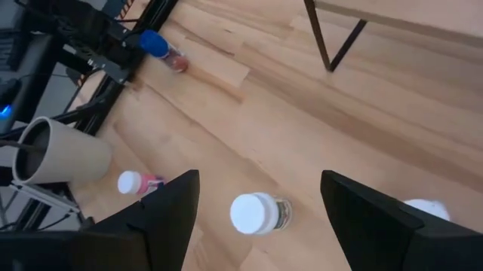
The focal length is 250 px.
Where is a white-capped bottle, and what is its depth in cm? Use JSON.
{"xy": [256, 213], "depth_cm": 26.7}
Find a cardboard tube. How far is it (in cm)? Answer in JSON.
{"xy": [56, 153], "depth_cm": 44.9}
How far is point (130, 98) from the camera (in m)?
0.588
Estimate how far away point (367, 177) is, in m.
0.308
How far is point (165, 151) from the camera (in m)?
0.488
